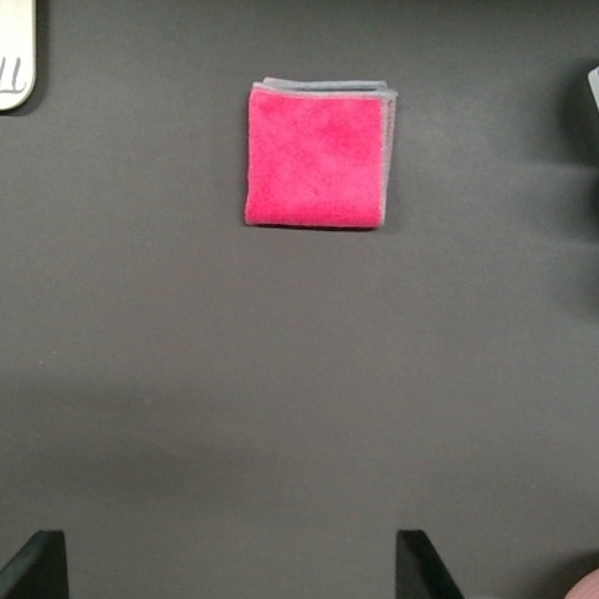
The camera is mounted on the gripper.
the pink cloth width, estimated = 12.0 cm
